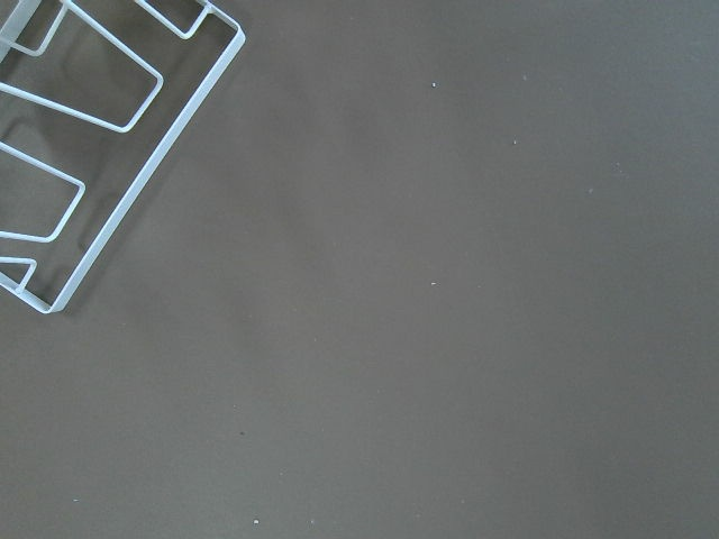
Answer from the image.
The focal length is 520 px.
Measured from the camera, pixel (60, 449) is 0.35 meters away.
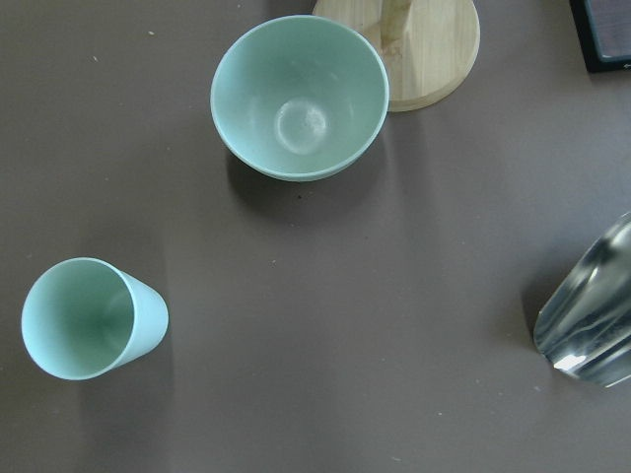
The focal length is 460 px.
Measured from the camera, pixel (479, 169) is 0.38 meters away.
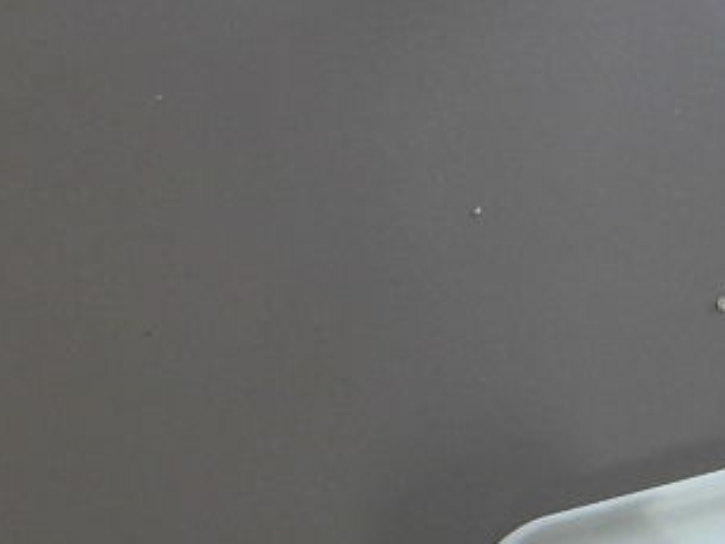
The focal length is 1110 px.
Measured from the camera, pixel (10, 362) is 0.31 meters away.
